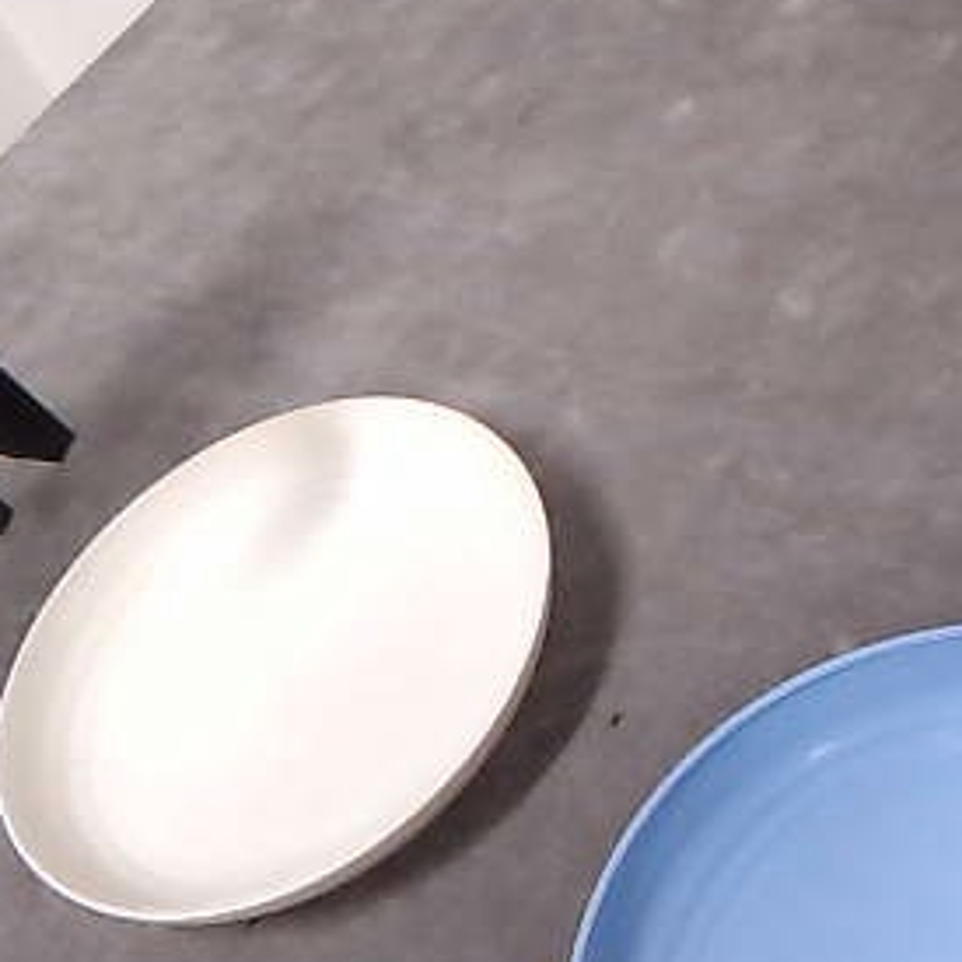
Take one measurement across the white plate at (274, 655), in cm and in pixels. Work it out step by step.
Real size ≈ 19.5 cm
Opposite edges: (54, 888), (501, 440)
Size in the image = sqrt((501 - 54)^2 + (888 - 440)^2) = 633 px
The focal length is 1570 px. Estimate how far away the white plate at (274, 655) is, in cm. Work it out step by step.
Distance = focal length * real size / size in the image = 1570 * 19.5 / 633 = 48.4 cm
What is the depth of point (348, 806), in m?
0.46
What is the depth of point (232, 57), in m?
0.83
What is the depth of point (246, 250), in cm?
70.4
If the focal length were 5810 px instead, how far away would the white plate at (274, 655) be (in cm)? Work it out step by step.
Distance = focal length * real size / size in the image = 5810 * 19.5 / 633 = 179.0 cm
